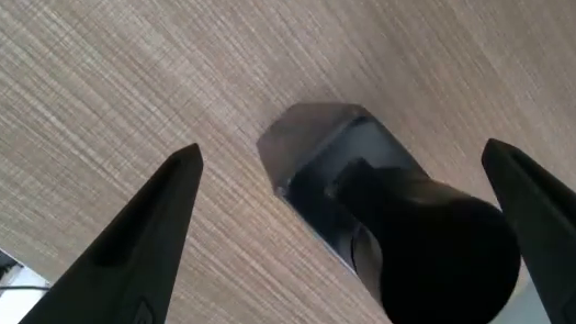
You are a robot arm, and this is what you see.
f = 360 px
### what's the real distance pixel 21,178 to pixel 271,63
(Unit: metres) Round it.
0.13 metres.

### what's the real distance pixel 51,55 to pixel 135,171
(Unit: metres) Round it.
0.06 metres.

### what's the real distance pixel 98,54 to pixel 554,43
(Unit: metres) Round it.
0.25 metres.

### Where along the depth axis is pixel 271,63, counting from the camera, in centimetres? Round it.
18 centimetres.

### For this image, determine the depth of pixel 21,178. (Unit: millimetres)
176 millimetres.

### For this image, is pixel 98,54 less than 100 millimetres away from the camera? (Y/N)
N.

